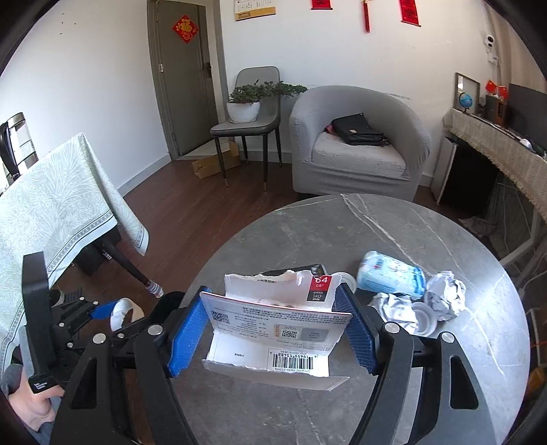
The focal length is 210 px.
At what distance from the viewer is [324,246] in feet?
0.849

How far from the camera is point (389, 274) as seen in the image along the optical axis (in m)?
0.182

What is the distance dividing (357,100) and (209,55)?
2.102m

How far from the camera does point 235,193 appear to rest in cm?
138.7

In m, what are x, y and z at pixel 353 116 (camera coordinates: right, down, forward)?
(0.520, -0.738, 1.138)

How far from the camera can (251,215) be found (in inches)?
46.57

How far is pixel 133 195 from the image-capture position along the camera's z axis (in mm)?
1574

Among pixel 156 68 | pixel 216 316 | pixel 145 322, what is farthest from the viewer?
pixel 156 68

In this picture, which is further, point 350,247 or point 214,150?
point 214,150

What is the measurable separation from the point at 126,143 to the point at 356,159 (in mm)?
1940

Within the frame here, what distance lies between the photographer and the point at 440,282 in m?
0.162

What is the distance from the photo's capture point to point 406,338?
0.205 feet

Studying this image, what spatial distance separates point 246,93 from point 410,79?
1124 mm

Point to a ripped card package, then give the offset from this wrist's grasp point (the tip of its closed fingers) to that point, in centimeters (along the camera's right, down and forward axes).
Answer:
(277, 328), offset (0.1, 1.4, -2.9)

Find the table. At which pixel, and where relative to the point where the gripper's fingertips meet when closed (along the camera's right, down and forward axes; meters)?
[307, 233], offset (0.046, -0.033, 0.151)

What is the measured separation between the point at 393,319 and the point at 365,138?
108.5 cm

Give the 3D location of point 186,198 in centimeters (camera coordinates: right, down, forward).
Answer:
(-62.0, -23.2, 140.3)

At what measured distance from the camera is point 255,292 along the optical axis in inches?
5.02

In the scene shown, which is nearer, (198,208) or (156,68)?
(198,208)
